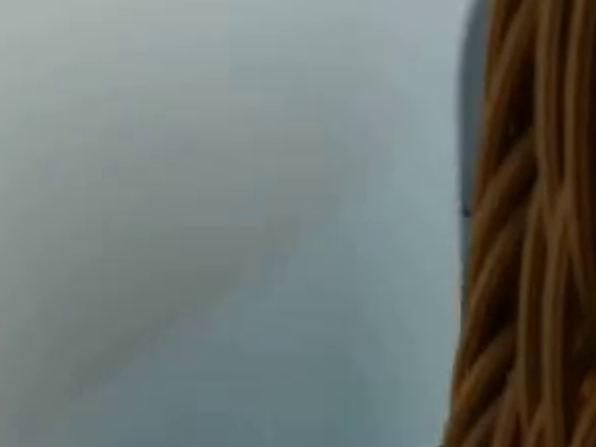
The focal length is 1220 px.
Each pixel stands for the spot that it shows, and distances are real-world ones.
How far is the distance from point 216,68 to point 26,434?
4.15 inches

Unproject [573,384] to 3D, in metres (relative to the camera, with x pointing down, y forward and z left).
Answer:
(0.016, 0.122, -0.027)

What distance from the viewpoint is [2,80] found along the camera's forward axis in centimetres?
25.8

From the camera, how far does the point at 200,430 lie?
0.36 meters

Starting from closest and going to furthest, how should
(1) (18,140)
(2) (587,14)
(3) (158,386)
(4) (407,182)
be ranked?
(2) (587,14) → (1) (18,140) → (3) (158,386) → (4) (407,182)

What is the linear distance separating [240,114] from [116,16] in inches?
2.38

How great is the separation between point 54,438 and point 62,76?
0.09 metres

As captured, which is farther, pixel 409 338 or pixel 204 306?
pixel 409 338

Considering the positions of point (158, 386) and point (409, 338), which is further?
point (409, 338)

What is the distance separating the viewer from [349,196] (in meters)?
0.40

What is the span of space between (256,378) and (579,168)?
0.27m

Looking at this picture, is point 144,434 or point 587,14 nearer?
point 587,14

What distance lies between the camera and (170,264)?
32.5cm

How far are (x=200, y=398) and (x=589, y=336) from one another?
0.24 metres

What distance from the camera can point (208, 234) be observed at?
0.34 m

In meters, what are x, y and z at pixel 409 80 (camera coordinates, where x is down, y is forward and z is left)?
(-0.047, 0.408, -0.037)

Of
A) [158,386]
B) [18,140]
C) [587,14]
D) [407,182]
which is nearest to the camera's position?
[587,14]

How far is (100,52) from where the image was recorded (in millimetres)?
281

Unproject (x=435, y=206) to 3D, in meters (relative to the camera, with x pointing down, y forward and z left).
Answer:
(-0.006, 0.451, -0.050)

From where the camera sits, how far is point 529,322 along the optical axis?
127 millimetres

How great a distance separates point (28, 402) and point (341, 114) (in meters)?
0.14

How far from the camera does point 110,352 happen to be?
0.31m

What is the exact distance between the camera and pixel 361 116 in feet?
1.28
